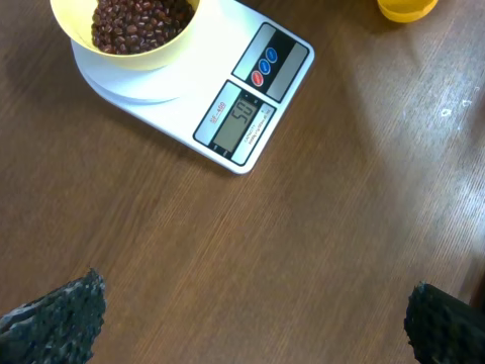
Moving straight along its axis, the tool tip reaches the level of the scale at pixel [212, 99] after 24 cm.
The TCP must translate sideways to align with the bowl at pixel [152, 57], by 9 cm to the left.
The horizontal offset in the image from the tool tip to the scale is 5 cm to the left.
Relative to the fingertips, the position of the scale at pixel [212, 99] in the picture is higher.
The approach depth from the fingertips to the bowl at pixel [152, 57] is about 21 cm.
